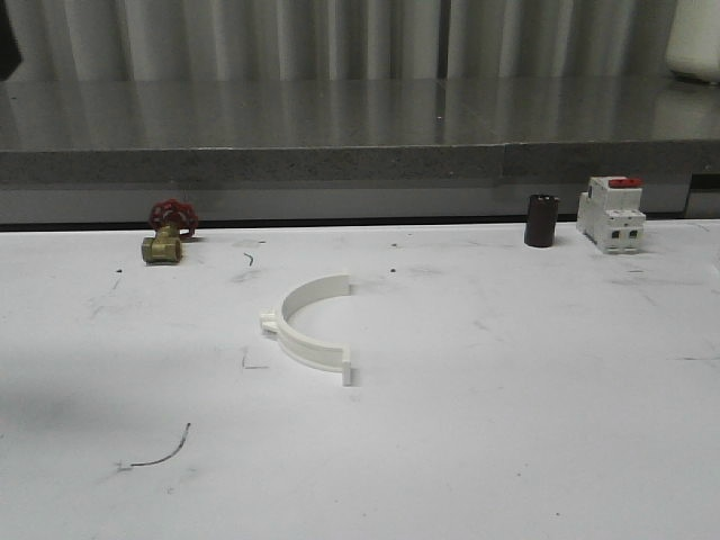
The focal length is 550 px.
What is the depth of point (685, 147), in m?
0.620
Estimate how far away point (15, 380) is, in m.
0.393
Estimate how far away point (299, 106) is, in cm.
124.1
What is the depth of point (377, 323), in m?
0.460
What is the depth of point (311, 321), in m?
0.466
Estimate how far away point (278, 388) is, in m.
0.382
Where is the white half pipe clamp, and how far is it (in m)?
(313, 353), 0.399 m
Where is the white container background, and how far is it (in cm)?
(693, 45), 101.4 cm
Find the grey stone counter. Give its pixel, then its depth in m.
(96, 150), 0.628 m
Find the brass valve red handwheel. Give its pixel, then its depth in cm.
(169, 217), 60.2 cm
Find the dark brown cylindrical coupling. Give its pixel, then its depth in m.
(541, 221), 0.577 m
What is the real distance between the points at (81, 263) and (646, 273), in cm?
56.8
